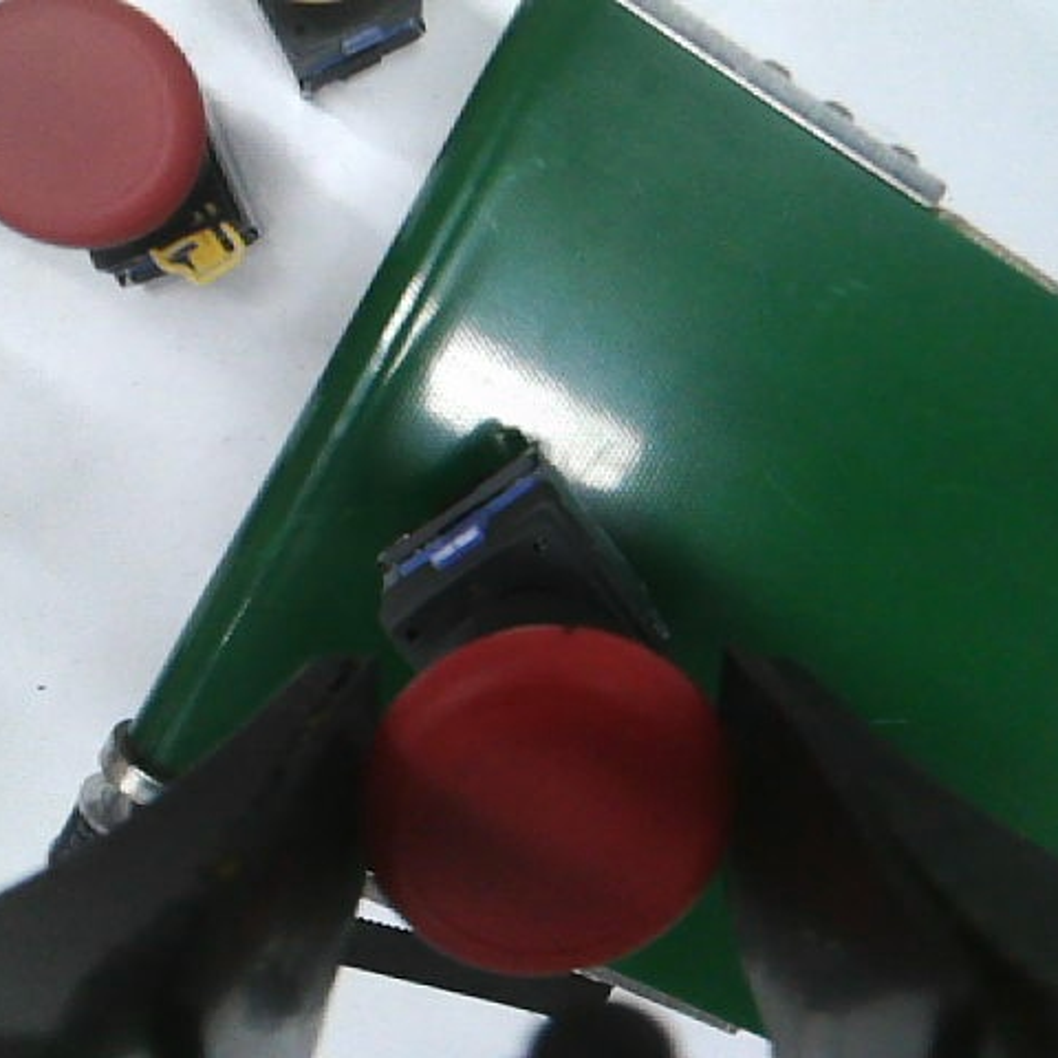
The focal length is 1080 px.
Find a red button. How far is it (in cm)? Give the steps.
Pixel: (547, 792)
Opposite edges: (366, 800), (730, 800)
Size in pixels = 730 - 366 = 364 px
True size ≈ 3.8 cm
Distance = focal length * true size / size in pixels = 1080 * 3.8 / 364 = 11.3 cm
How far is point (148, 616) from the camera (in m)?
0.25
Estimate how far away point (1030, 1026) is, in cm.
6.2
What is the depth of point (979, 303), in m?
0.20
